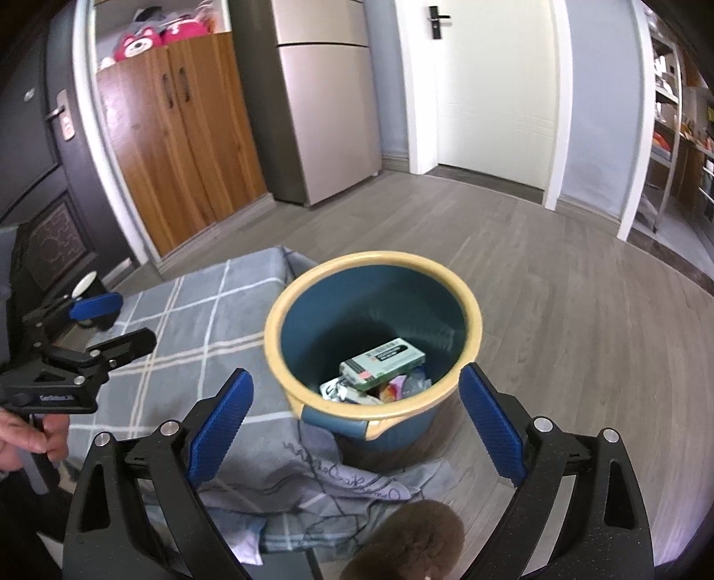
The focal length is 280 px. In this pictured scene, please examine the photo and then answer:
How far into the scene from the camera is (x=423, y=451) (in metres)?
0.419

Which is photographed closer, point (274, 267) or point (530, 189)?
point (274, 267)

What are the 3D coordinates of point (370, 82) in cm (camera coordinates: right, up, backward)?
(6.3, 107.4, -108.5)

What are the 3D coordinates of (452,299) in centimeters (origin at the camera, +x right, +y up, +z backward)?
(12.4, -0.5, -34.5)

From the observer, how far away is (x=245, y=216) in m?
1.157

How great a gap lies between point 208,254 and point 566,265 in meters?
1.372

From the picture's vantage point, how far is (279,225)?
1.109 m

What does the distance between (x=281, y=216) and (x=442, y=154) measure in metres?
1.049

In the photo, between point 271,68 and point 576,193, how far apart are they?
140.8 cm

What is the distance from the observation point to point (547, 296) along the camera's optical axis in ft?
2.128

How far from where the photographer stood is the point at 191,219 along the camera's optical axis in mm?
948

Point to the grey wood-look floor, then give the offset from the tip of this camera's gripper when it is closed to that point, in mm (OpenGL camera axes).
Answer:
(581, 313), offset (628, -15, -454)

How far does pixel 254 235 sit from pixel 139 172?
0.567m

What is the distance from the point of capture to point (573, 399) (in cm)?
42.6

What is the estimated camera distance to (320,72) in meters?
0.859

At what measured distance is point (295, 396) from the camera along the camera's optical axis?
0.250 metres

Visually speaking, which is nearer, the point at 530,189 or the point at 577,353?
the point at 577,353

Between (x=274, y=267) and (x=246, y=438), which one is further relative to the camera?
(x=274, y=267)

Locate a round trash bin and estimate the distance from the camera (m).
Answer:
(373, 333), 0.499 m
